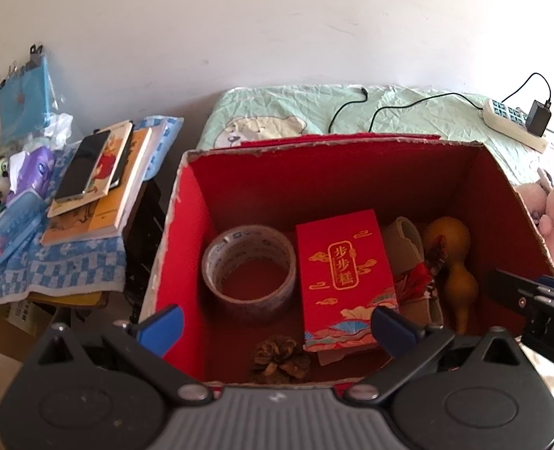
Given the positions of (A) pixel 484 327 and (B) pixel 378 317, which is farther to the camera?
(A) pixel 484 327

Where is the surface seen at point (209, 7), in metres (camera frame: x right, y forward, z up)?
(-0.132, 0.437, 0.426)

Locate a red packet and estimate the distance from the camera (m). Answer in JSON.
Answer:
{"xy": [345, 282], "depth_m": 0.242}

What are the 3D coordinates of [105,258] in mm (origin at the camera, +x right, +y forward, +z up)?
(-243, 358, -45)

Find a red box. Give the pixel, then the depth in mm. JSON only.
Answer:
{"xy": [189, 228], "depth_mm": 239}

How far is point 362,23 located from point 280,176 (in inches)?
17.04

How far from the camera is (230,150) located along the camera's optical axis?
0.788 feet

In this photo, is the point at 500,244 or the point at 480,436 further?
the point at 500,244

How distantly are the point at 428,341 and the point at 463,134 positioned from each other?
0.52 meters

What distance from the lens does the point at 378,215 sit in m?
0.31

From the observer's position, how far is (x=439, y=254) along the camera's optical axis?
0.845 feet

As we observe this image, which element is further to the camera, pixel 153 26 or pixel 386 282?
pixel 153 26

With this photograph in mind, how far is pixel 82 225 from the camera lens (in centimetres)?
38.6

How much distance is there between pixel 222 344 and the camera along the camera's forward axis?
0.843ft

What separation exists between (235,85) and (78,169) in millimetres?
370

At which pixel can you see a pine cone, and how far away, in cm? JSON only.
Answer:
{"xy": [280, 358], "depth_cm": 21.5}

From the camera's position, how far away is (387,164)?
0.842 ft

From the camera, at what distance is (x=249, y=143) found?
24.6cm

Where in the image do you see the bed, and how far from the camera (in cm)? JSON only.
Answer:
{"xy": [407, 122], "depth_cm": 47.0}

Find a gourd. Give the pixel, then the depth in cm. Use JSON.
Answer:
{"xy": [454, 263], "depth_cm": 25.8}

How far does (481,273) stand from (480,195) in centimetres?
8.2

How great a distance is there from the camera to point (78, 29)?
425 mm
